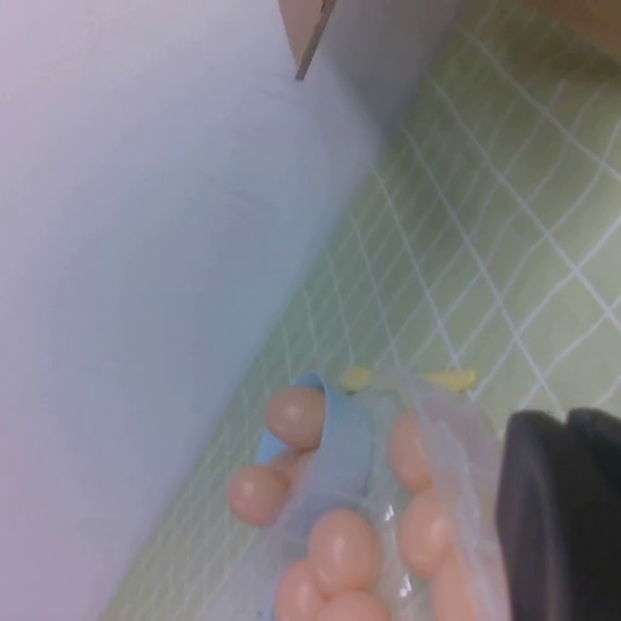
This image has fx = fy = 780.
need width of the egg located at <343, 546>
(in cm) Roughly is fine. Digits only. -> 4
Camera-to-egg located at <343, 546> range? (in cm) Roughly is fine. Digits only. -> 47
